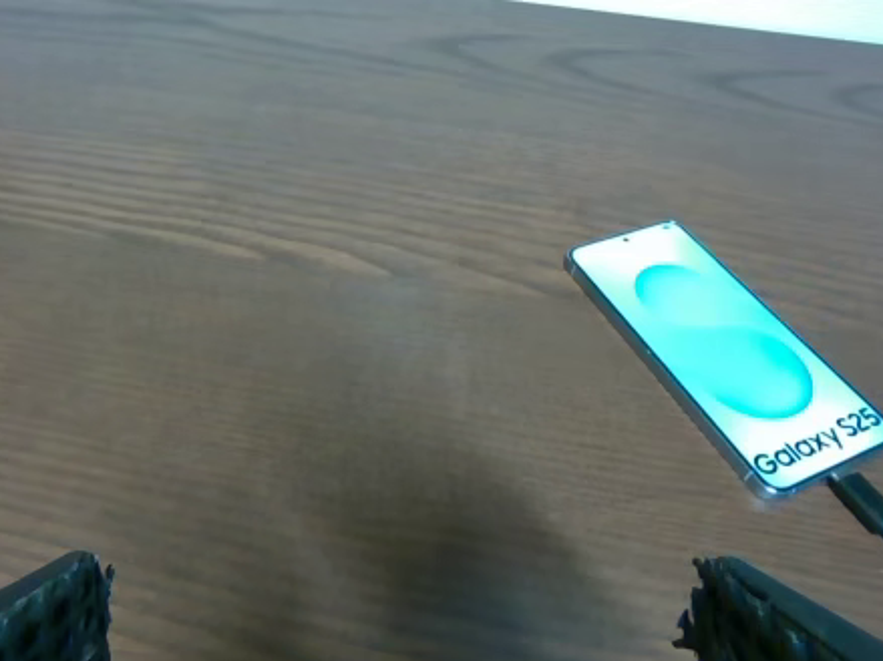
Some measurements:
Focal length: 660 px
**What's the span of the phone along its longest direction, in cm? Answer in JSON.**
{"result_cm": 14.4}

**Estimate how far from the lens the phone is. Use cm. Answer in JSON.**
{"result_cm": 26.0}

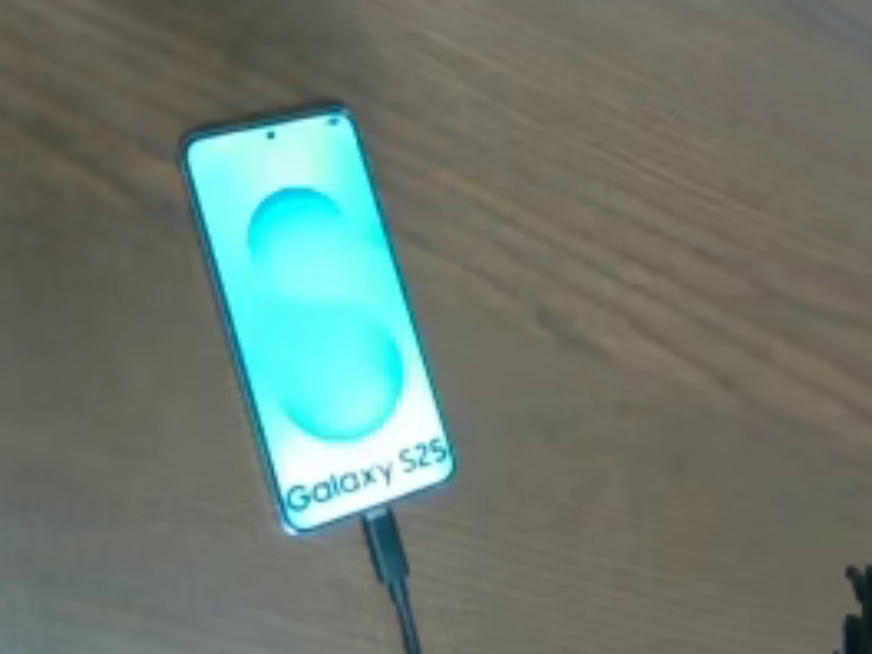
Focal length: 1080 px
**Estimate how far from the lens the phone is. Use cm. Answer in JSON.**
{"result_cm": 38.7}

